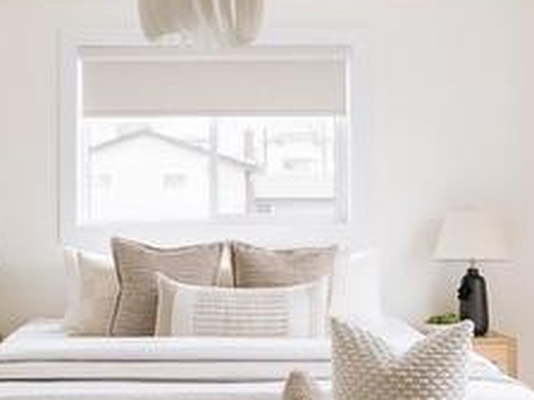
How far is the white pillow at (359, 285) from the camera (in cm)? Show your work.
Edge pixels: (363, 248), (363, 322)
Real size ~ 35.7 cm
Apparent size = 322 - 248 = 74 px
Focal length ~ 950 px
Distance = focal length * real size / apparent size = 950 * 35.7 / 74 = 458.3 cm
